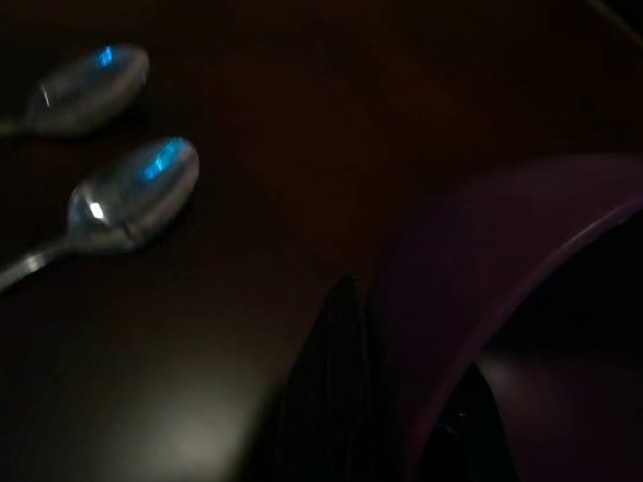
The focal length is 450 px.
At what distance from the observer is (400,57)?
0.948 ft

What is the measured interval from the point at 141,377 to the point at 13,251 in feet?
0.22

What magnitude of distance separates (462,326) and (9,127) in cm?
20.0

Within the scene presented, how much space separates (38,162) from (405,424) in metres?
0.18

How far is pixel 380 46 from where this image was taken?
0.29 metres

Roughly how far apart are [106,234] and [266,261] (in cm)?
6.1

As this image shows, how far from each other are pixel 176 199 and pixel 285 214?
0.153 feet

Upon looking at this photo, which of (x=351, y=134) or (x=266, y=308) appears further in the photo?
(x=351, y=134)

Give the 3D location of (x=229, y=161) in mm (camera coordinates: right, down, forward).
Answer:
(-42, -37, 205)

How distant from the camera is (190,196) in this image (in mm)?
188

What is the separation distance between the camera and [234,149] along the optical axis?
8.27 inches

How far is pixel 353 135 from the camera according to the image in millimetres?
238

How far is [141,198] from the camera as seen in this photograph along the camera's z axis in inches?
6.75

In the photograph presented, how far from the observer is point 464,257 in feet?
0.22

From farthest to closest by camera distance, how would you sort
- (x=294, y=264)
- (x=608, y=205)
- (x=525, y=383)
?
(x=294, y=264) > (x=525, y=383) > (x=608, y=205)

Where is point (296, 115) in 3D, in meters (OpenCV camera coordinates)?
(-0.013, -0.067, 0.235)

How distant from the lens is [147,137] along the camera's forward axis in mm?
200

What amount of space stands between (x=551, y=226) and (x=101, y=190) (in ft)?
0.52

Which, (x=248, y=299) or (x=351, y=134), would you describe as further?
(x=351, y=134)

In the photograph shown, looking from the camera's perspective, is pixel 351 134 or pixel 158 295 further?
pixel 351 134

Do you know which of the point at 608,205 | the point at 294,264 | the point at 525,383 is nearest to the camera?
the point at 608,205

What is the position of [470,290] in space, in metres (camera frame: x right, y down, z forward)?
(0.021, 0.007, 0.063)

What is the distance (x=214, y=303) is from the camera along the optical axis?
0.17 metres
